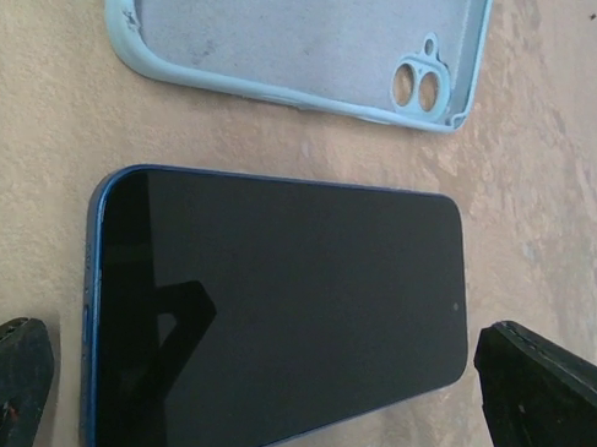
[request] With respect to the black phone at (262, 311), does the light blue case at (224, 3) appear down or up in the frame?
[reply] up
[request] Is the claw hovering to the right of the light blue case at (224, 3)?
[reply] yes
